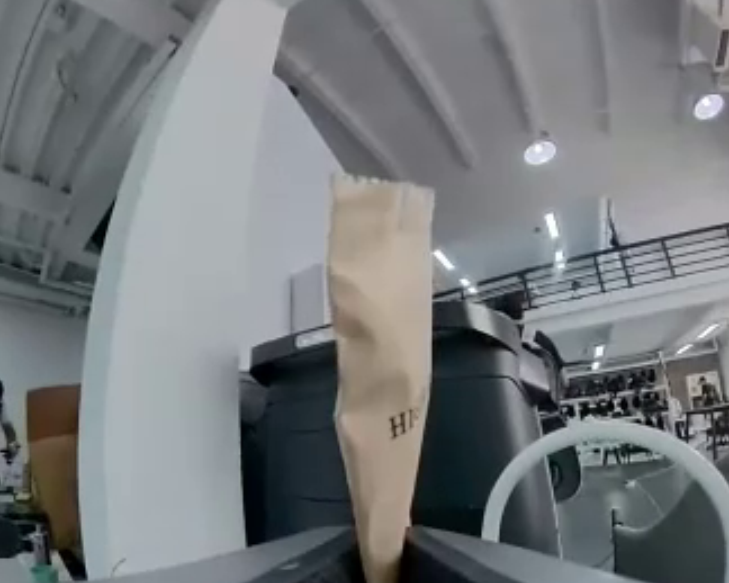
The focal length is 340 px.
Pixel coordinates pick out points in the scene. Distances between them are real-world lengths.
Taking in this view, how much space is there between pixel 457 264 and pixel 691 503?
283.93 inches

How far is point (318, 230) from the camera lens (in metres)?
2.75

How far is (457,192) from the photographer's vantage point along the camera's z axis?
257.91 inches

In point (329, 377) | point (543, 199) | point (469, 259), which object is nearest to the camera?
point (329, 377)

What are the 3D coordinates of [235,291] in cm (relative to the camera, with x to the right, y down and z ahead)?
(-26.4, -0.5, 68.6)

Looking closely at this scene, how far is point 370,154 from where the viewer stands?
6.19 meters

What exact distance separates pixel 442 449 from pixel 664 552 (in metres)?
0.37

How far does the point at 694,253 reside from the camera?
166.39 inches

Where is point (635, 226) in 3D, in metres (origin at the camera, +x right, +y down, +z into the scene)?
(4.877, -1.395, 5.198)

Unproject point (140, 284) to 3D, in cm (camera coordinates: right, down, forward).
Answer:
(-36.9, -2.2, 52.1)

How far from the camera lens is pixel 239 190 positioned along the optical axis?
772 millimetres

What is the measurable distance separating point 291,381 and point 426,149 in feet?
20.05

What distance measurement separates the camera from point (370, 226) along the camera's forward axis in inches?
3.45

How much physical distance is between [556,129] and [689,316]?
12.583ft

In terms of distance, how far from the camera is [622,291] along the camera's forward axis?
189.13 inches

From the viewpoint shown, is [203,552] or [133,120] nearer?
[203,552]

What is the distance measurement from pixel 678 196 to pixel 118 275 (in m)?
7.16

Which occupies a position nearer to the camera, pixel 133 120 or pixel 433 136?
pixel 133 120

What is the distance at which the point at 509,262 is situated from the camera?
6.66m

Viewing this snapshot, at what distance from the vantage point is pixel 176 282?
0.58m

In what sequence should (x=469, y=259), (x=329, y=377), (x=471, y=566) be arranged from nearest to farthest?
(x=471, y=566), (x=329, y=377), (x=469, y=259)

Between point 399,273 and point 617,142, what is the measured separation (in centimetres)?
667.9
